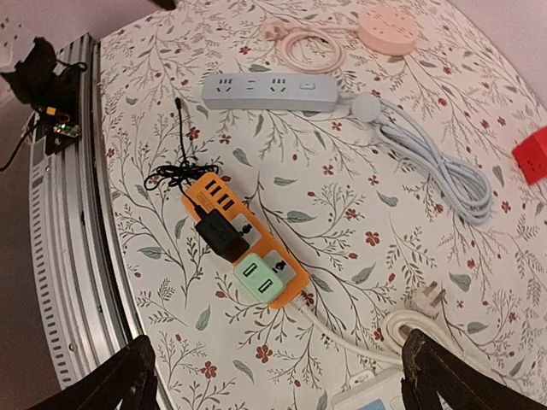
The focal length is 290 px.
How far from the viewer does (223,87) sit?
1.150 ft

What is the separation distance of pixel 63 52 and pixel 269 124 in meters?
0.541

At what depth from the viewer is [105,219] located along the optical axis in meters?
0.338

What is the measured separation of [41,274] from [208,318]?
0.871 ft

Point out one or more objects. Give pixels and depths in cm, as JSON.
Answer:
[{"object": "plug", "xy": [224, 237], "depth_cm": 23.7}, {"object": "strip", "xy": [214, 193], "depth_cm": 30.3}]

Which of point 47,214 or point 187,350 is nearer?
point 187,350

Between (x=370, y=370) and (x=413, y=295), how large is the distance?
0.090 metres

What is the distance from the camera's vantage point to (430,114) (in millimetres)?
348

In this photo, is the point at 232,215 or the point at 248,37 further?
the point at 248,37

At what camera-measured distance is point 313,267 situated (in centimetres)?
30.0

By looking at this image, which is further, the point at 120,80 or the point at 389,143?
the point at 120,80

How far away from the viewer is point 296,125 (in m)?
0.356

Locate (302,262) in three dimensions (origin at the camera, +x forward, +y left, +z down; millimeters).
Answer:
(302, -30, 62)

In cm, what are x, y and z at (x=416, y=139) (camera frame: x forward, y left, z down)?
(31.8, -17.1, -7.7)

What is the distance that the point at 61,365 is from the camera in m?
0.275

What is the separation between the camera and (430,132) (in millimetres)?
340

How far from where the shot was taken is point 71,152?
37.8 centimetres

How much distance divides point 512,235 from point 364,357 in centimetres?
24.5
